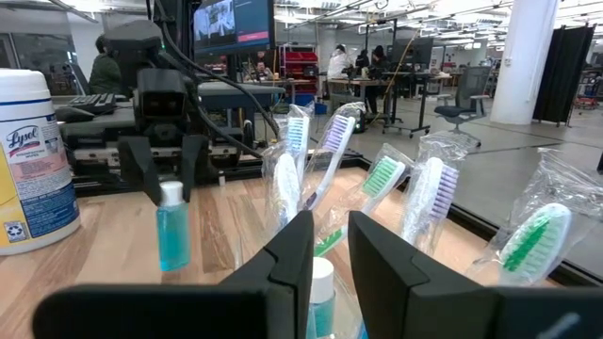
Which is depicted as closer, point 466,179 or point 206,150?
point 206,150

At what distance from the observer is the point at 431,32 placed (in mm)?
5646

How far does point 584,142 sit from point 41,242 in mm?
6150

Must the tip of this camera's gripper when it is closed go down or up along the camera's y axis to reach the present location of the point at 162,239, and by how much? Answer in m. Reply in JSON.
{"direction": "down", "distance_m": 0.053}

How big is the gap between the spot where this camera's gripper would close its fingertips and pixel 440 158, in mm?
78

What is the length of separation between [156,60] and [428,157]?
334 millimetres

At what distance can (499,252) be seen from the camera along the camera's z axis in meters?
0.11

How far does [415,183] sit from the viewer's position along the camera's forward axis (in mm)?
159

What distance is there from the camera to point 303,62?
18.604 ft

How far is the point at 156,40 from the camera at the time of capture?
351 mm

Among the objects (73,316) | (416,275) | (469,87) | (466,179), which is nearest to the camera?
(73,316)

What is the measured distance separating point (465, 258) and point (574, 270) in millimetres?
102

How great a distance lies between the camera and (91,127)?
83.2 cm

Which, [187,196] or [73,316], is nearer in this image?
[73,316]

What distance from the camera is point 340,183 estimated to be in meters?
0.61

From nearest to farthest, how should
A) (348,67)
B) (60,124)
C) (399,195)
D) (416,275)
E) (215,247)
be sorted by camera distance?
1. (416,275)
2. (215,247)
3. (399,195)
4. (60,124)
5. (348,67)

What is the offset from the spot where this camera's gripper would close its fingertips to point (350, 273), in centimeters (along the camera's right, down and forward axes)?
(4.5, 9.7, 23.3)

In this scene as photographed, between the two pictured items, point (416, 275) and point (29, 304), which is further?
point (29, 304)

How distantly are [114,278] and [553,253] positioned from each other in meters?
0.38

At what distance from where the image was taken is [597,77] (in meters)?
5.51

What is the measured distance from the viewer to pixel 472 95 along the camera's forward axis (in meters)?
4.16

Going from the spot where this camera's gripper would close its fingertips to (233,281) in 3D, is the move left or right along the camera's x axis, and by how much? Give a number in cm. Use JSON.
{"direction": "left", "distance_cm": 2.4}

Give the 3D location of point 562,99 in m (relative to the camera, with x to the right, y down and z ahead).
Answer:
(4.505, -1.229, 5.195)

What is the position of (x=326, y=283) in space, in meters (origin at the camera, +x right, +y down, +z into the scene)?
(0.016, 0.072, 0.193)

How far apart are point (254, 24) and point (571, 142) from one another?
216.42 inches

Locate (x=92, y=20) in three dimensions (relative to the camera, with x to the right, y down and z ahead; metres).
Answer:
(-3.082, -2.233, 4.474)

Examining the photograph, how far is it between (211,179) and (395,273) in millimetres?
564
